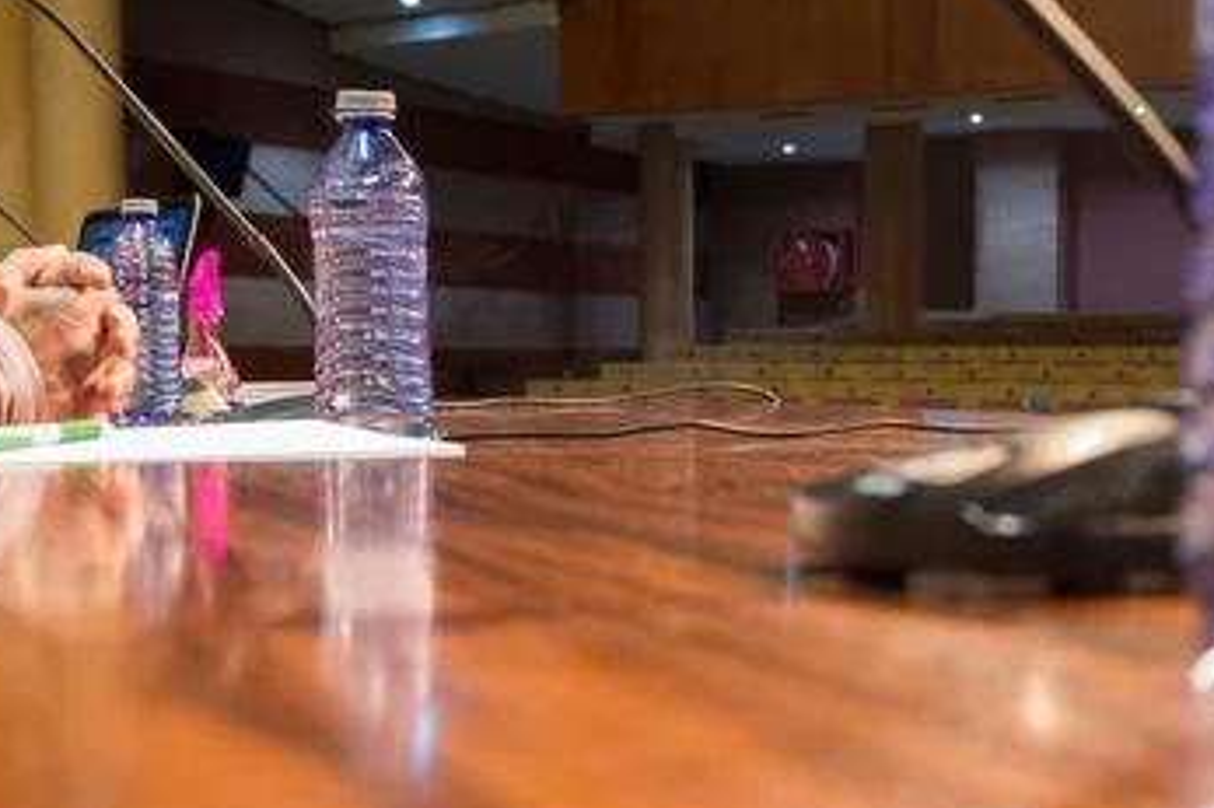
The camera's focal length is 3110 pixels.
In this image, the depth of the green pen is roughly 6 feet.
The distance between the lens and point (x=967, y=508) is 4 feet.
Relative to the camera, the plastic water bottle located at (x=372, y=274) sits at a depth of 7 feet.
